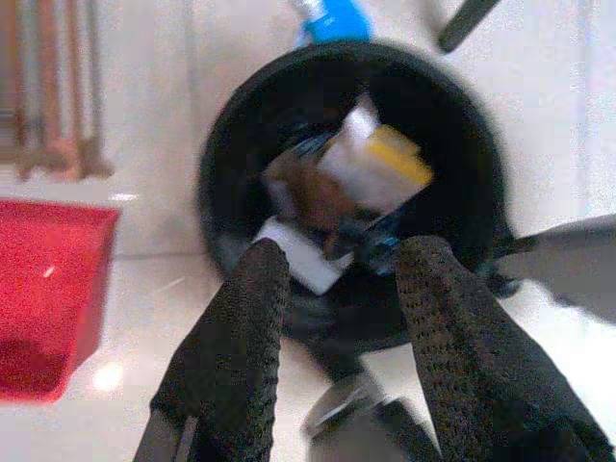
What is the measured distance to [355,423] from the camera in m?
0.26

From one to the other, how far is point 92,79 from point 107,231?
0.20 metres

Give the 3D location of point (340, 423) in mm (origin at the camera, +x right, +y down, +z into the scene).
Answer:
(20, 130, 263)

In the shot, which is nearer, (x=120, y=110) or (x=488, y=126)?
(x=488, y=126)

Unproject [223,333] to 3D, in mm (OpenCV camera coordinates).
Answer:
(-14, 17, 64)

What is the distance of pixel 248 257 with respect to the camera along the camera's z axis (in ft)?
0.29

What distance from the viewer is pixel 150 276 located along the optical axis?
1.732 feet

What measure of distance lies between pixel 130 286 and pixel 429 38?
535 millimetres

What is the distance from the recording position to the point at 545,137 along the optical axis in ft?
1.83

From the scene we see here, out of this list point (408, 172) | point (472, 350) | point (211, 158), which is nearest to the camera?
point (472, 350)

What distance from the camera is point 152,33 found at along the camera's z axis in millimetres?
508

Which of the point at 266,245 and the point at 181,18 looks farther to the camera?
the point at 181,18

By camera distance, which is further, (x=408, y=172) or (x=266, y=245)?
(x=408, y=172)

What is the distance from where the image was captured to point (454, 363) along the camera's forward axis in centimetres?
6.5

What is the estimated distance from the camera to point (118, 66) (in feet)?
1.65

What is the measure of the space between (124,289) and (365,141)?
0.37m

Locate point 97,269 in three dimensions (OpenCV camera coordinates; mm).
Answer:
(-275, 50, 502)

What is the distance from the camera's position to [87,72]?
0.49 metres

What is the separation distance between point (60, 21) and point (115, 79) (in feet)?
0.30

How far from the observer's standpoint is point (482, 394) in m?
0.06

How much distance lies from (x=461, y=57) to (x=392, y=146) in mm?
223

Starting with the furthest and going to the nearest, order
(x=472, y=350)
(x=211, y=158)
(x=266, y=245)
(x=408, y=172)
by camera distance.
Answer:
(x=408, y=172)
(x=211, y=158)
(x=266, y=245)
(x=472, y=350)

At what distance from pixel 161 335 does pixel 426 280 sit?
0.53m
